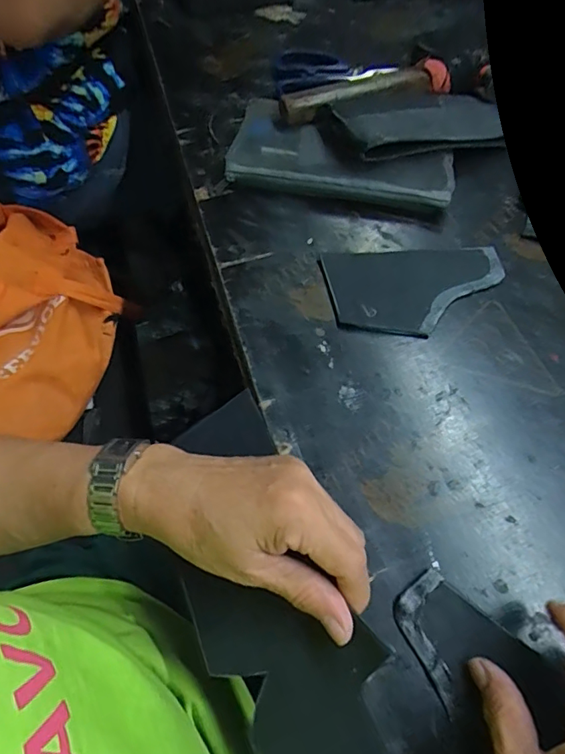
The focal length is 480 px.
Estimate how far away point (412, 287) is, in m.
0.390
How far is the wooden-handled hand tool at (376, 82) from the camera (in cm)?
46.1
